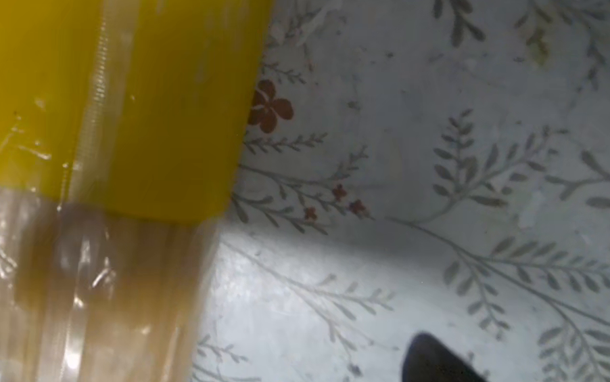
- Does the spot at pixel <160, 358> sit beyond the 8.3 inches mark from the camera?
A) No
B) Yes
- A)
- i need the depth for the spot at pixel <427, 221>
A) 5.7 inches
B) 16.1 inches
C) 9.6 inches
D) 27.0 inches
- A)
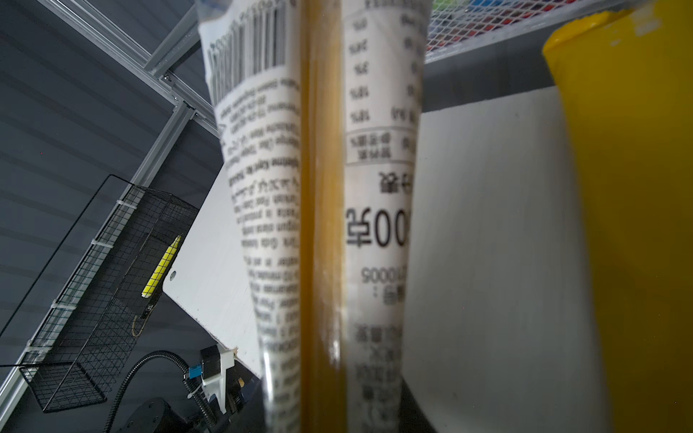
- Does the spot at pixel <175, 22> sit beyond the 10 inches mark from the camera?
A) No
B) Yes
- B)
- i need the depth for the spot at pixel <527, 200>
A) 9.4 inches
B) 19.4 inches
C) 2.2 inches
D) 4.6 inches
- D)
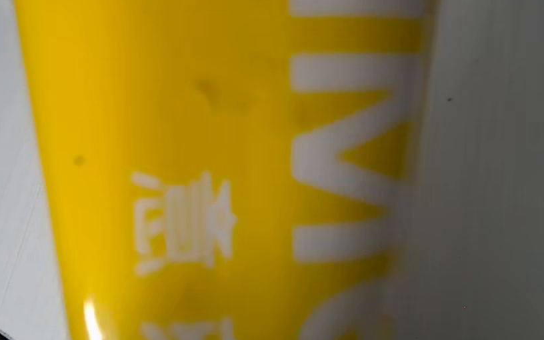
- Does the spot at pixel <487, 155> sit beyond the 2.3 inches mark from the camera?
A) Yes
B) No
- A)
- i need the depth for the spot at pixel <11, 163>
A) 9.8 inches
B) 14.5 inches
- A)
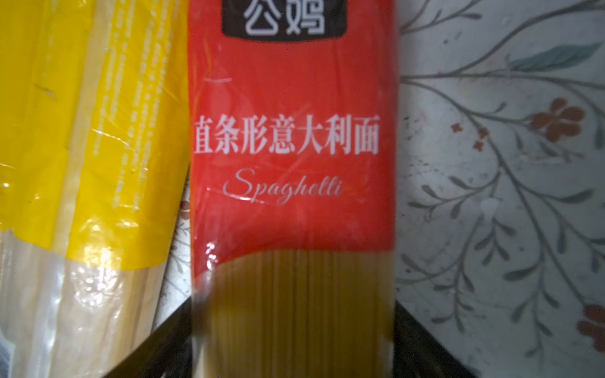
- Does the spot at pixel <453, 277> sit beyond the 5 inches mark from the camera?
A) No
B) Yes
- A)
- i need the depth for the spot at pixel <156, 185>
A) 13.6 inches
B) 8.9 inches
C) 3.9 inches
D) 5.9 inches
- C)
